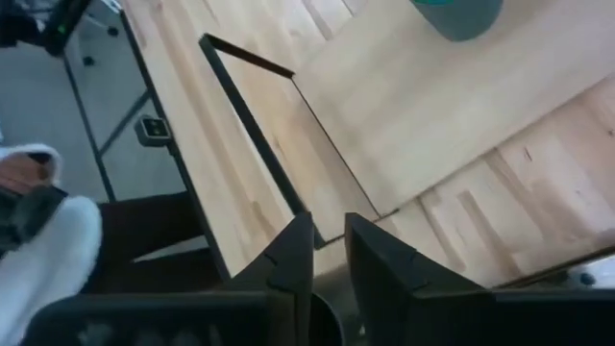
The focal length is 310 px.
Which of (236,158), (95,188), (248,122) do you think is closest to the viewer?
(248,122)

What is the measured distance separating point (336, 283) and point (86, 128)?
2.647 meters

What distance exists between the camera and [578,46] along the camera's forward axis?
0.797ft

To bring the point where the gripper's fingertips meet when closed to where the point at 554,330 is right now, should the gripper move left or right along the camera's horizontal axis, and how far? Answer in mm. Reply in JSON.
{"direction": "right", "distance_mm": 19}

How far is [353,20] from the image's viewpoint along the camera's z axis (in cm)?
34.2

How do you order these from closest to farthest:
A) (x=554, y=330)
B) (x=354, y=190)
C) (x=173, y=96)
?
(x=554, y=330)
(x=354, y=190)
(x=173, y=96)

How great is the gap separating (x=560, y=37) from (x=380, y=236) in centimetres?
27.6

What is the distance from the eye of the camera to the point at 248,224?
473 mm

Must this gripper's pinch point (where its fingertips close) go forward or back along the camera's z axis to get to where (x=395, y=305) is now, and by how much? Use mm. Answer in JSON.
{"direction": "back", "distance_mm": 41}

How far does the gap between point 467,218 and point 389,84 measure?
161 mm

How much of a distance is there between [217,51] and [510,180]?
29.8cm

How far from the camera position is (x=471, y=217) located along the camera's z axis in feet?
1.054

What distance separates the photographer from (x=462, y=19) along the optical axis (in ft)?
0.763

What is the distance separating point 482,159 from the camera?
0.315m

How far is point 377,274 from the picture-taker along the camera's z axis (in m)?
0.077

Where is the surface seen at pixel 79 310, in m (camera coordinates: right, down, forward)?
(-0.025, 0.015, 0.034)

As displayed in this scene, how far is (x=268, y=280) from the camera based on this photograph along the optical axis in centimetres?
6.1

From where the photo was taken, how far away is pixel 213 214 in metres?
0.507

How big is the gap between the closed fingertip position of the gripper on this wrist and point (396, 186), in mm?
223

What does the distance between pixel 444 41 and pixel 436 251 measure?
0.214m

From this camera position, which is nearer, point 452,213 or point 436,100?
point 436,100

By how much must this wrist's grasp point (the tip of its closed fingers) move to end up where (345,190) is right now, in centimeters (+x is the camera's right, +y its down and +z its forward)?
(3.9, 0.6, 28.5)

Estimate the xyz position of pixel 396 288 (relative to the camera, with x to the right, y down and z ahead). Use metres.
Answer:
(0.019, 0.025, 0.067)

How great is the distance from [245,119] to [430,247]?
24.4 cm

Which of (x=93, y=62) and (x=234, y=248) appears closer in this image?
(x=234, y=248)

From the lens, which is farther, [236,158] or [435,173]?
[236,158]

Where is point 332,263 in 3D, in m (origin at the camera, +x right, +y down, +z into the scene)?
(0.035, 0.119, 0.403)
